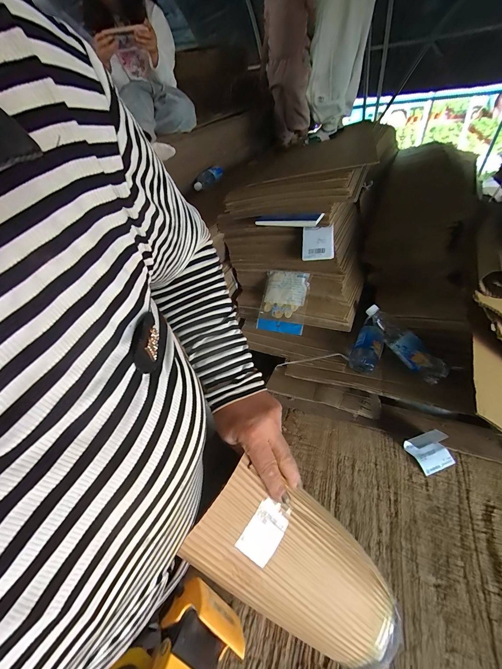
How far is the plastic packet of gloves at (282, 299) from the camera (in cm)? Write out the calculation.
Edges: (288, 271), (278, 333)
True size ≈ 18.1 cm
Apparent size = √((288 - 278)² + (333 - 271)²) = 63 px
Focal length ≈ 280 px
Depth = focal length × true size / apparent size = 280 × 18.1 / 63 = 80.4 cm
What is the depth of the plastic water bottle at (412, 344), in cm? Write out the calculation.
Edges: (367, 309), (441, 379)
True size ≈ 25.8 cm
Apparent size = √((441 - 367)² + (379 - 309)²) = 102 px
Depth = focal length × true size / apparent size = 280 × 25.8 / 102 = 70.8 cm
